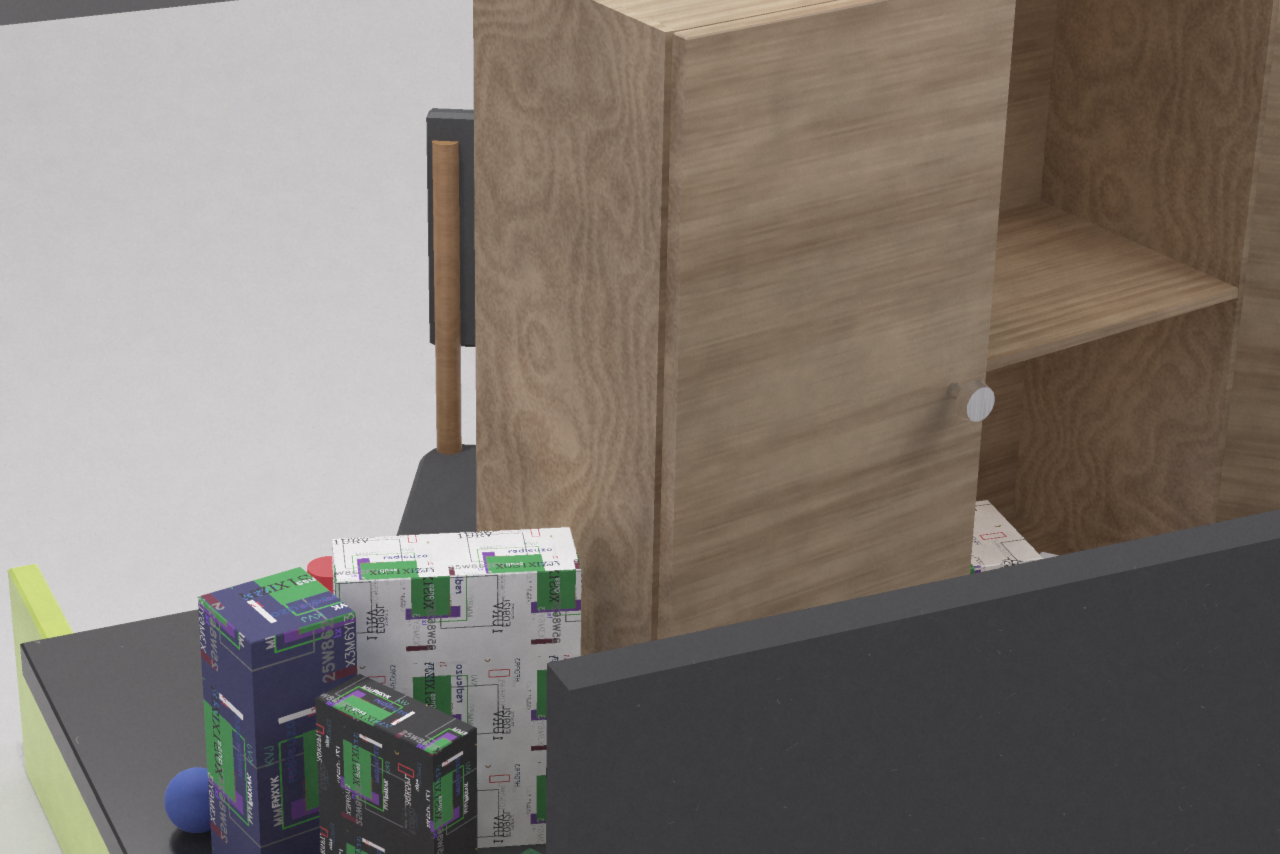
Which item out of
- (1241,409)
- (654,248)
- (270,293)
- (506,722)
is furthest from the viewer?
(270,293)

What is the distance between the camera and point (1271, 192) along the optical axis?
76.39 inches

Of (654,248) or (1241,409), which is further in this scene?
(1241,409)

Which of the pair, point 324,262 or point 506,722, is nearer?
point 506,722

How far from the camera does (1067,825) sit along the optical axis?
3.529 feet

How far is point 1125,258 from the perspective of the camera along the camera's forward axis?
2021mm

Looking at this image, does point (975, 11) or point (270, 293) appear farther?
point (270, 293)

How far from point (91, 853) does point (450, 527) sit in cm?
53.4

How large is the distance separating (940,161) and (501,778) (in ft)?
1.592

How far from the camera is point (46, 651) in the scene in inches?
80.01

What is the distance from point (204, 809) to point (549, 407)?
0.344 m

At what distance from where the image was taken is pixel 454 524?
2.900 metres

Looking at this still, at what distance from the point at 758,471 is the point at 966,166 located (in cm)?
23.3

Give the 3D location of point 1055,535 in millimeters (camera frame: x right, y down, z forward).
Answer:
(331, 86, 2204)

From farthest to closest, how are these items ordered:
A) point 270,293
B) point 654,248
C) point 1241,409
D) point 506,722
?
point 270,293 > point 1241,409 > point 506,722 > point 654,248

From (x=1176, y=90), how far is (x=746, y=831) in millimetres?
1100

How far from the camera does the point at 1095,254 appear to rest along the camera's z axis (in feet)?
6.649

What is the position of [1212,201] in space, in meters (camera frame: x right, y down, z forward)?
(0.408, -0.161, 1.974)

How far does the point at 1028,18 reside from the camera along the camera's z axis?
204.7 cm

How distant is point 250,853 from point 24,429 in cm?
252.1

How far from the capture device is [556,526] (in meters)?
1.825

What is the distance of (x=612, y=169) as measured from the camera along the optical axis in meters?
1.667

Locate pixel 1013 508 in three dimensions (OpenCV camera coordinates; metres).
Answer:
(0.302, 0.066, 2.240)
